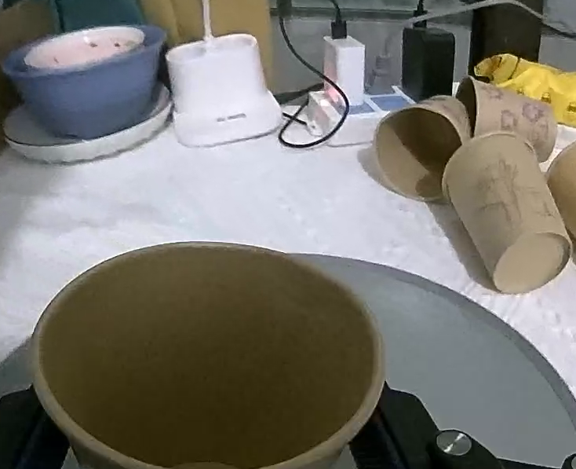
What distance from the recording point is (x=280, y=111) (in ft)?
1.54

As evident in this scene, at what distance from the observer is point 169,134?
46.3 cm

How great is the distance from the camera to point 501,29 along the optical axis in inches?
19.14

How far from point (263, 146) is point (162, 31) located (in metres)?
0.16

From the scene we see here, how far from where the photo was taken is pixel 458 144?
0.36 m

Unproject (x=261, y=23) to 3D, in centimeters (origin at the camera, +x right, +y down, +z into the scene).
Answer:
(-2.2, -21.5, 46.5)

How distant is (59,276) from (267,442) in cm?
21.7

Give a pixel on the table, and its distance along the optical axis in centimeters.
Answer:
(74, 248), 31.8 centimeters

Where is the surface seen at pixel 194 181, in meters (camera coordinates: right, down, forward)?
(-0.077, -0.043, 0.392)

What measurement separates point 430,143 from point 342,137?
0.08 meters

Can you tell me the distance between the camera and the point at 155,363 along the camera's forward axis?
0.12 m

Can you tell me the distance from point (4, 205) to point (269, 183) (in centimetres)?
22.7

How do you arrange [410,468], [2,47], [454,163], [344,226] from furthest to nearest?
1. [2,47]
2. [344,226]
3. [454,163]
4. [410,468]

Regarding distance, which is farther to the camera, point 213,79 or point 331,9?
point 331,9

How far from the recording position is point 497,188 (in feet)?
0.90

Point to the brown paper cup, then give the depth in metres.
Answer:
(207, 413), 0.139 metres

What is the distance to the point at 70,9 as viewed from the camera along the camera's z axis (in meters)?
0.48

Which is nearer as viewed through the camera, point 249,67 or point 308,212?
point 308,212

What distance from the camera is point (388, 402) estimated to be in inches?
3.76
